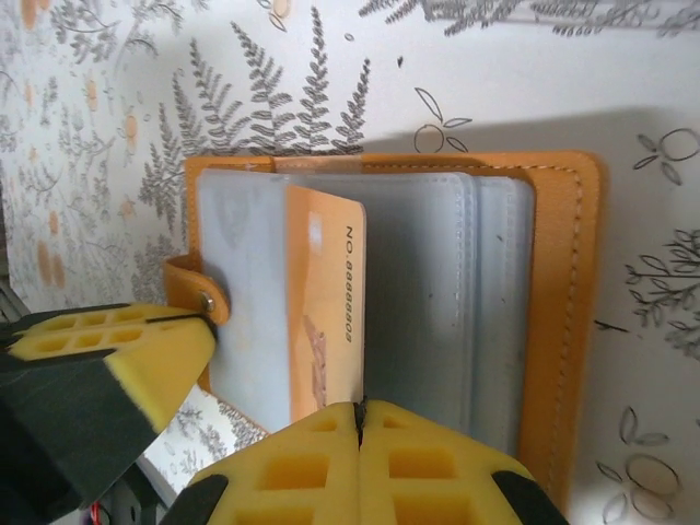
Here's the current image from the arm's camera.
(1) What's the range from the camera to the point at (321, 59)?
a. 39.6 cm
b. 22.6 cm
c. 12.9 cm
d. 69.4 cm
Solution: c
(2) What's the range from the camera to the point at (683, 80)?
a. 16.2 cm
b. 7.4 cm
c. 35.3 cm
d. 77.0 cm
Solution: b
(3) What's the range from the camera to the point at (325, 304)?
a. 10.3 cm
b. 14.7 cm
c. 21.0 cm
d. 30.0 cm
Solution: a
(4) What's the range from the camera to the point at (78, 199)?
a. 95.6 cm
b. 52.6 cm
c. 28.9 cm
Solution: c
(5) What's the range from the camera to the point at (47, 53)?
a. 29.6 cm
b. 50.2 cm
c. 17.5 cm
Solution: a
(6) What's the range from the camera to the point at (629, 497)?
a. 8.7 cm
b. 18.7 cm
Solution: a
